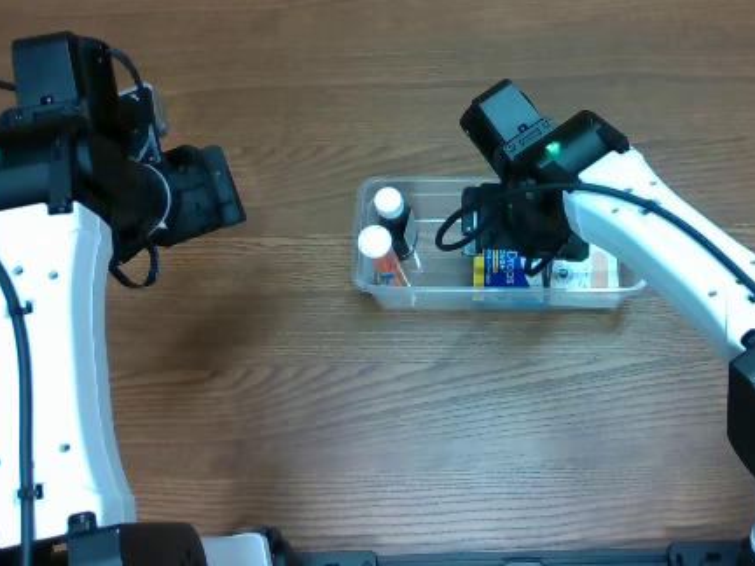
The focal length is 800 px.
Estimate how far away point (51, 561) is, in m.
0.44
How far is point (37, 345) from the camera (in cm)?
41.2
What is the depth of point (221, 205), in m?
0.65
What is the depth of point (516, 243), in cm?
75.9
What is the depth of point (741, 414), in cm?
48.6
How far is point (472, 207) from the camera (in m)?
0.78
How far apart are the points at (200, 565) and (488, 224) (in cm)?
39.4
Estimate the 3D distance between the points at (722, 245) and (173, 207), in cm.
40.6
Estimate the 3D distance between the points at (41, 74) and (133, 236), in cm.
13.7
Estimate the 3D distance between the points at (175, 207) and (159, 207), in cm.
2.6
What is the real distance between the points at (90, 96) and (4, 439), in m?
0.24
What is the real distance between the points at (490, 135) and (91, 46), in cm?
30.5
